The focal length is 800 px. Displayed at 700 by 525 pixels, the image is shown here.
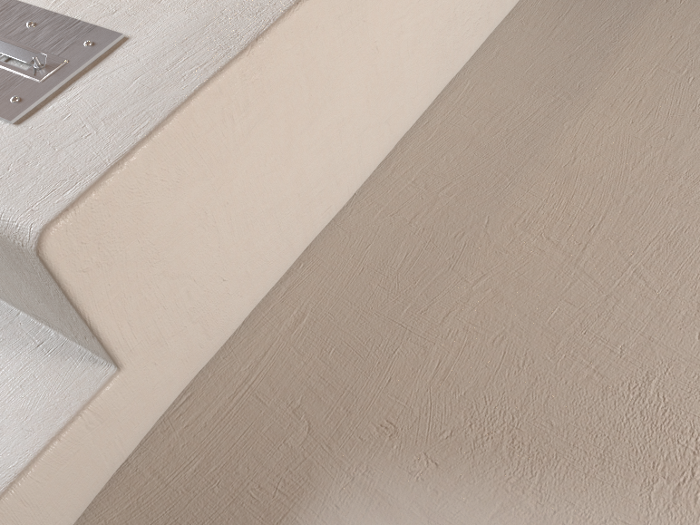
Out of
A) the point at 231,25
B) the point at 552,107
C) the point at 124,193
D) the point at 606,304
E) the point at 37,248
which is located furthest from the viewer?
the point at 552,107

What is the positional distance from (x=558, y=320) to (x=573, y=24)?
110cm

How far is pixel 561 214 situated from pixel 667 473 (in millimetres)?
674

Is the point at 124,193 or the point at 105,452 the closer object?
the point at 124,193

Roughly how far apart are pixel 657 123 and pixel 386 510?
1227 mm

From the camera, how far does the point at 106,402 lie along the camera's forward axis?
1.59 meters

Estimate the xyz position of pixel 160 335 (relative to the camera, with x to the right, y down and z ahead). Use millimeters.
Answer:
(-382, 148, 1654)

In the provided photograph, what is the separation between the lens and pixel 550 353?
1.68 m

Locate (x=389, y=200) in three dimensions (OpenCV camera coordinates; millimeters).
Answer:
(101, -158, 2044)

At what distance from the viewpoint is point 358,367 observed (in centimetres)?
174

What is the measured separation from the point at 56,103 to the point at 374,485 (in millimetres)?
952

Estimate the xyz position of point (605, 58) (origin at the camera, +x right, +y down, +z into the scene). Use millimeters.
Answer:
(734, -586, 2262)

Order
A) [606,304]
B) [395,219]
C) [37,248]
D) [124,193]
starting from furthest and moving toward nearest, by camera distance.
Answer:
[395,219] > [606,304] > [124,193] > [37,248]

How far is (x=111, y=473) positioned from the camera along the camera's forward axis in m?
1.68

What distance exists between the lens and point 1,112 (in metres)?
1.55

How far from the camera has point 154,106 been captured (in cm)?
149

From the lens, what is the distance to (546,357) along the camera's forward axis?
5.50 ft

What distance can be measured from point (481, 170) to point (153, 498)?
3.61 ft

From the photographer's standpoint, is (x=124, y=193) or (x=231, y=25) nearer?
(x=124, y=193)

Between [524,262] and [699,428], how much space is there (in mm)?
524

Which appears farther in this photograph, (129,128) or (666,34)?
(666,34)

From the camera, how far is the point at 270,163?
175 cm

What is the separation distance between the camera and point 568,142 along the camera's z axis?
6.79ft
